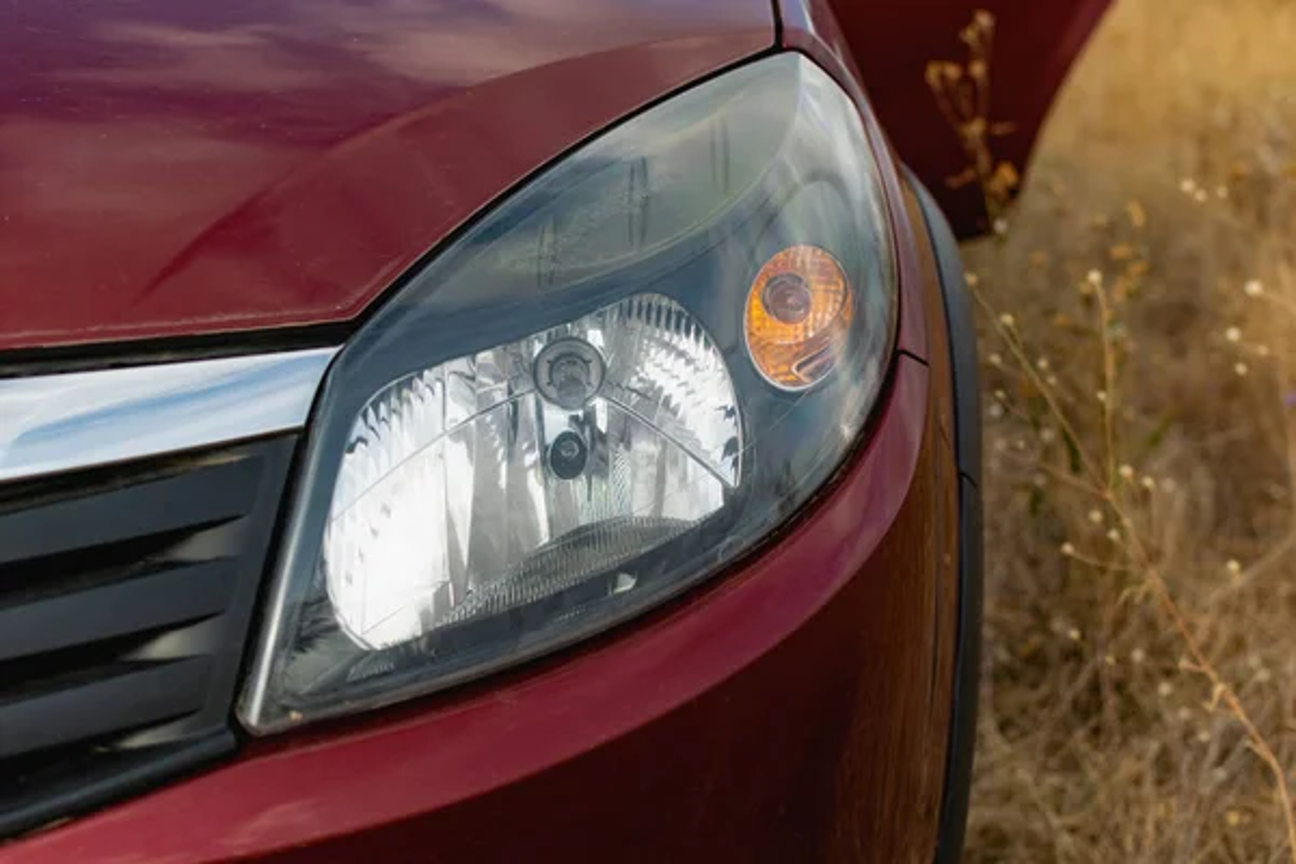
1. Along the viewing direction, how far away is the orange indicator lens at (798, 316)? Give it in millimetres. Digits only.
1490
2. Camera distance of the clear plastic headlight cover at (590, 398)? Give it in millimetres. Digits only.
1435
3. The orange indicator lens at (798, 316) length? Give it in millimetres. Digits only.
88
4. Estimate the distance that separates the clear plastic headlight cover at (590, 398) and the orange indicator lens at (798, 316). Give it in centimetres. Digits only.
14.7
